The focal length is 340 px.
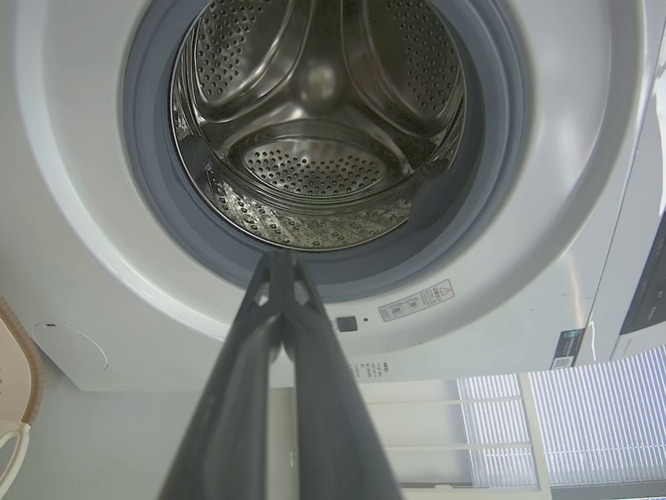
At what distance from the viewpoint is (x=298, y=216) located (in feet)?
2.408

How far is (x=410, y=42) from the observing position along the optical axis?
577 millimetres

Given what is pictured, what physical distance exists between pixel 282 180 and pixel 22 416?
57.3 centimetres

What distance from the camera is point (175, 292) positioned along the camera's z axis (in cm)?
39.5

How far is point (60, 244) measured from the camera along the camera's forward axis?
0.335m

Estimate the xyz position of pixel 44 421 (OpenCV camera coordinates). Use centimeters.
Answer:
(-44.2, 26.6, 46.7)

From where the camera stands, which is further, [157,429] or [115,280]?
[157,429]

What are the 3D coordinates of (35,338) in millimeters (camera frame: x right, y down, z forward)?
(-429, 129, 436)

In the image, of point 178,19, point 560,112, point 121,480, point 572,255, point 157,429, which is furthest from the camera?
point 157,429

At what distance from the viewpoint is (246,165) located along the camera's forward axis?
2.323 ft

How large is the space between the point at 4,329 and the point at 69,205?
0.153 metres

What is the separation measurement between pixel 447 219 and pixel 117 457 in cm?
71.4

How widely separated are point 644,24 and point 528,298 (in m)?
0.239

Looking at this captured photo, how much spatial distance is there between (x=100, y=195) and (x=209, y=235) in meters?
0.118

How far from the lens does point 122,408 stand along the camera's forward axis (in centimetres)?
63.0

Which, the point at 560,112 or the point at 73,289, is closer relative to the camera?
the point at 560,112

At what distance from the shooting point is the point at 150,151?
301 millimetres

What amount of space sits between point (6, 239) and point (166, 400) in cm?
54.9

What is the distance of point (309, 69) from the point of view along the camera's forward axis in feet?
1.971

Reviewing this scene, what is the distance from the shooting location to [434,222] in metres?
0.363

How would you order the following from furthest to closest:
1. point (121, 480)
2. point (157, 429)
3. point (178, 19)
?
1. point (157, 429)
2. point (121, 480)
3. point (178, 19)

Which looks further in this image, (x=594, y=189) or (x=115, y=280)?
(x=115, y=280)

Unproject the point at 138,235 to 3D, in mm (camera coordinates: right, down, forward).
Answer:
(-214, -16, 351)
